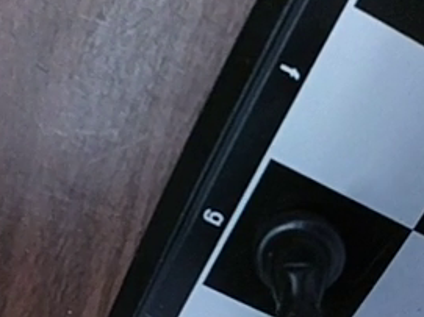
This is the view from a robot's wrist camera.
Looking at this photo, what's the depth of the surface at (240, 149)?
9.8 centimetres.
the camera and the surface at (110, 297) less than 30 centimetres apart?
Yes.
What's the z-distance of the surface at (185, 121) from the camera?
11.5 centimetres.
